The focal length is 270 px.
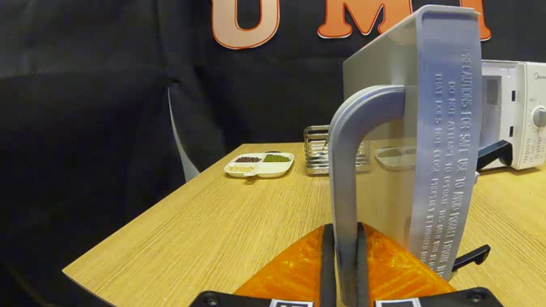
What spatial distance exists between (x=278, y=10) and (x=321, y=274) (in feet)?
3.083

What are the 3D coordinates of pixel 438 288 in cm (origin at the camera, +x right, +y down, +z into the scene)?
(5.8, 6.5, 7.4)

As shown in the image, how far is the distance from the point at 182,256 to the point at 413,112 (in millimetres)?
342

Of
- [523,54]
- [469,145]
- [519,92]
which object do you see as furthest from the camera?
[523,54]

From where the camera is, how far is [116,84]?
726mm

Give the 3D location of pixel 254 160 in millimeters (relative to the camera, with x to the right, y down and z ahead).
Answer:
(-50, 23, 682)

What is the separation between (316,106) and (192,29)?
0.630 m

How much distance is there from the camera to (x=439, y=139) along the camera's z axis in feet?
0.296

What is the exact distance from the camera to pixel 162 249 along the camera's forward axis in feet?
1.085

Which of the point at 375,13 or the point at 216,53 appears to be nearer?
the point at 375,13

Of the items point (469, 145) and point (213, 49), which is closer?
point (469, 145)

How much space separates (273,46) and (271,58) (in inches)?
1.88

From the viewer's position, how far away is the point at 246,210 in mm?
448

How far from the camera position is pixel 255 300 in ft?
0.257

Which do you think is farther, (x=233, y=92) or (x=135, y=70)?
(x=233, y=92)

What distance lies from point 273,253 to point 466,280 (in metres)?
0.229

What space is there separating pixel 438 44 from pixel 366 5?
85.5 centimetres

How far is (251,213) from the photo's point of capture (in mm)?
433

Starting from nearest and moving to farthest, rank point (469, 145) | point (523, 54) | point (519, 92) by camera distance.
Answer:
point (469, 145)
point (519, 92)
point (523, 54)

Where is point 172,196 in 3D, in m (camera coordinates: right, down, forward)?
(-0.213, 0.107, 0.515)

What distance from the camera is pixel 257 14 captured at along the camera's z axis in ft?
2.697

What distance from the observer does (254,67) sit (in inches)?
35.77

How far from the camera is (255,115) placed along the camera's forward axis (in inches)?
39.02
